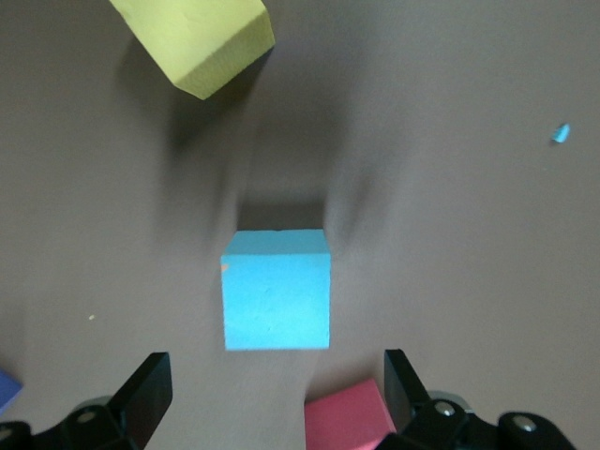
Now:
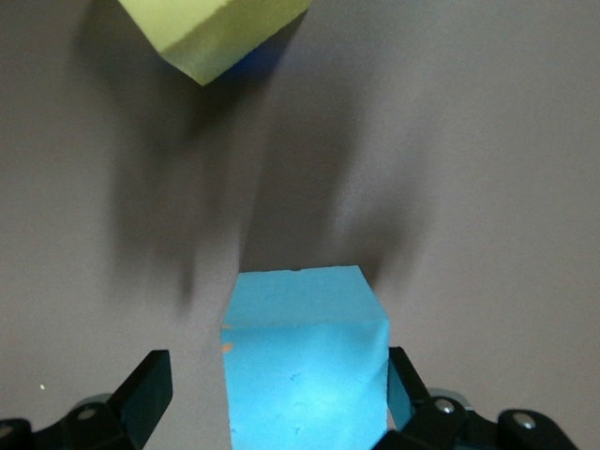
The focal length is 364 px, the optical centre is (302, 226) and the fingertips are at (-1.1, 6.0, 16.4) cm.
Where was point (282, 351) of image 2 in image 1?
[261, 272]
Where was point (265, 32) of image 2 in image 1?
[244, 63]
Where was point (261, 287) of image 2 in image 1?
[251, 238]
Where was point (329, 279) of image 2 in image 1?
[299, 236]
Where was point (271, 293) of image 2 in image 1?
[257, 241]
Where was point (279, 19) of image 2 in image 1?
[253, 54]
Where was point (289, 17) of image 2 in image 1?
[260, 52]
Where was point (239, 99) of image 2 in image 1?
[229, 108]
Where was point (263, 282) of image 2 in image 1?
[254, 236]
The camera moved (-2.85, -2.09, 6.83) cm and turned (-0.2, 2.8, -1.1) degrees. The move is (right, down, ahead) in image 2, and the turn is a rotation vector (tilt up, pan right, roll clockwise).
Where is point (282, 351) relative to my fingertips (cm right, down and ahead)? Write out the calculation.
Match in image 1: (261, 272)
Lens distortion: small
With the camera's turn undone = (261, 272) rotated by (0.2, -2.8, 1.1) degrees = (242, 270)
Disparity in y = 270 − 351 = -81 px
Pixels from centre = 270 − 226 = 44 px
Depth = (focal length × move down − pixels from centre × move ahead) / disparity = (364 × (-2.09) − 44 × 6.83) / (-81) = (-760.76 − 300.52) / (-81) = -1061.28 / (-81) = 13.1 cm
Right of the camera = (x − centre x) × depth / focal length = (282 − 302) × 13.1 / 364 = -0.7 cm
Down from the camera = (y − centre y) × depth / focal length = (351 − 226) × 13.1 / 364 = 4.5 cm
From the fingertips = (right, down, depth) − fingertips = (-0.7, 4.5, 13.1) − (-1.1, 6.0, 16.4) = (0.4, -1.5, -3.3) cm
Between the fingers? no
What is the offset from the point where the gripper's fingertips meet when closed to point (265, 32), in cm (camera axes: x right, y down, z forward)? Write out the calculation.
Match in image 1: (244, 63)
Lens distortion: small
With the camera's turn undone = (244, 63) rotated by (0.2, -2.8, 1.1) degrees = (229, 59)
Disparity in x = 229 − 265 = -36 px
Pixels from centre = 229 − 302 = -73 px
Depth = (focal length × move right − pixels from centre × move ahead) / disparity = (364 × (-2.85) − (-73) × 6.83) / (-36) = (-1037.4 − (-498.59)) / (-36) = -538.81 / (-36) = 15.0 cm
Right of the camera = (x − centre x) × depth / focal length = (265 − 302) × 15.0 / 364 = -1.5 cm
Down from the camera = (y − centre y) × depth / focal length = (32 − 226) × 15.0 / 364 = -8.0 cm
From the fingertips = (right, down, depth) − fingertips = (-1.5, -8.0, 15.0) − (-1.1, 6.0, 16.4) = (-0.4, -14.0, -1.4) cm
Between the fingers? no
